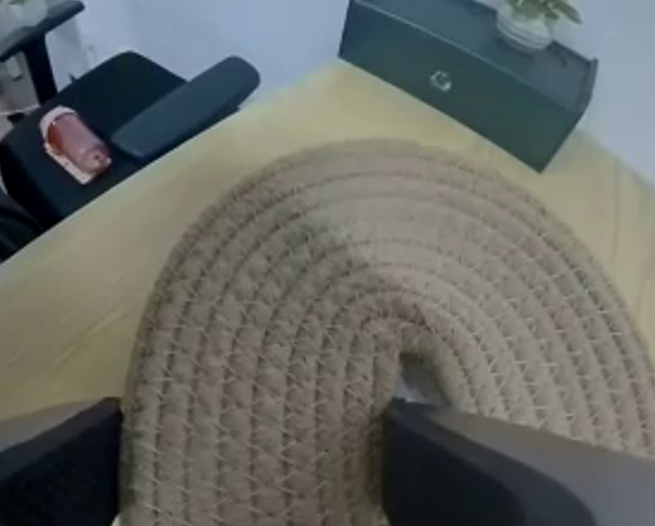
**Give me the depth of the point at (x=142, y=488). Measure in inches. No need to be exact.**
3

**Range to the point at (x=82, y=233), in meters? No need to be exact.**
0.21

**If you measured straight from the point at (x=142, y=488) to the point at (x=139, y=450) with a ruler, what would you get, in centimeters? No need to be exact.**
1

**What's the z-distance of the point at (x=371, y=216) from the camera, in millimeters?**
112

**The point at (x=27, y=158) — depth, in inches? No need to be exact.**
23

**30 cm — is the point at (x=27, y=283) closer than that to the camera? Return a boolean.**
true

